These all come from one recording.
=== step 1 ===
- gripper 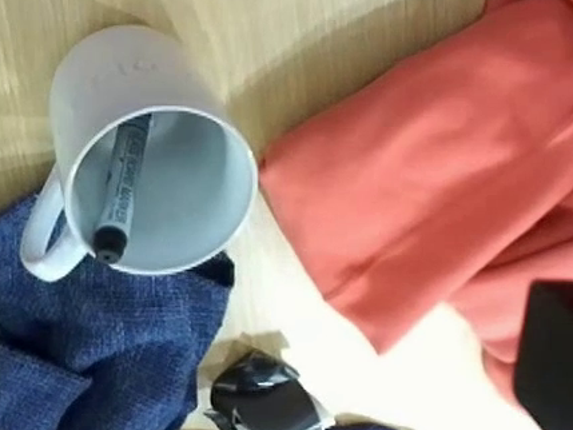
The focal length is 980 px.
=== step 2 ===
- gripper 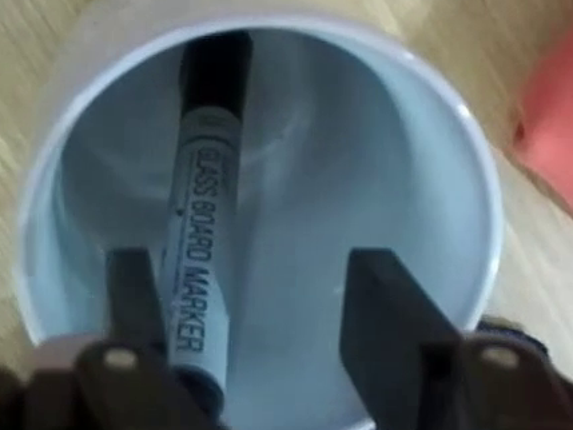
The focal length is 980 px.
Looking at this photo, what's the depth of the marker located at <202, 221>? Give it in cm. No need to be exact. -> 21
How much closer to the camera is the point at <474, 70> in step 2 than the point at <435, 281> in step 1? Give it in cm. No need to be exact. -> 28
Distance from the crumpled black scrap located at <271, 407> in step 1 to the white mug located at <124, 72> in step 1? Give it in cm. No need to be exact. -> 27
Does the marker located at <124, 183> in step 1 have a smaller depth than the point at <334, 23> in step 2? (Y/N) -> N.
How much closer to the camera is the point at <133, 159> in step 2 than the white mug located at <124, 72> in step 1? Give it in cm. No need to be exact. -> 17
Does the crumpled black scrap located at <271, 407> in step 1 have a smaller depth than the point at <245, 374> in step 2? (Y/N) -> N.
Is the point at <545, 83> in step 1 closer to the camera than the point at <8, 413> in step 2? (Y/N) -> N.
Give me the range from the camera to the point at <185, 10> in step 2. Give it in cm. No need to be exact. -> 17
